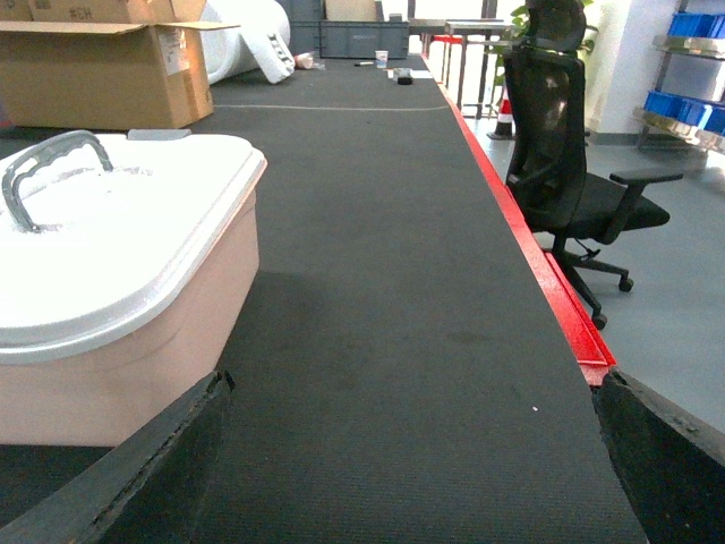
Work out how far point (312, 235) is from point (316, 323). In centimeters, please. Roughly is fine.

22 cm

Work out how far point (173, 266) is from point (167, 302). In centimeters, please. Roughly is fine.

3 cm

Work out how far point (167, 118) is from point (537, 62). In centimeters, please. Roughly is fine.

115 cm

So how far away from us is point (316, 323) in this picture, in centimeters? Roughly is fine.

48 cm

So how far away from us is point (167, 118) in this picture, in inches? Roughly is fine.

46 in

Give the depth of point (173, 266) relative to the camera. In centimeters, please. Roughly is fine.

28 cm

